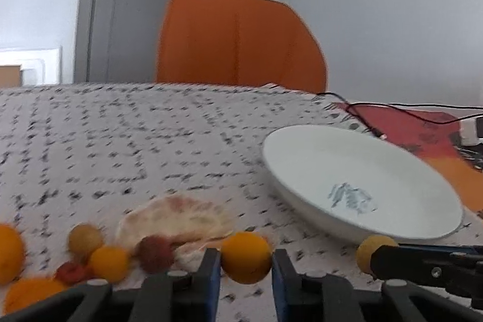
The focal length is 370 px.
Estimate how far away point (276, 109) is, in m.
0.54
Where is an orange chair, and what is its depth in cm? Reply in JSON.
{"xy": [240, 43], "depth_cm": 88.6}
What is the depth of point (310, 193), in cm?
34.3
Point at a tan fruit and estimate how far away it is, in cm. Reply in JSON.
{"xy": [84, 240], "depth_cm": 21.3}
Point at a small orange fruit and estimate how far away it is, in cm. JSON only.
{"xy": [245, 256], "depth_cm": 13.7}
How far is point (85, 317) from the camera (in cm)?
7.3
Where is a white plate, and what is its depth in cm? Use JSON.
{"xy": [376, 157], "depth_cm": 40.8}
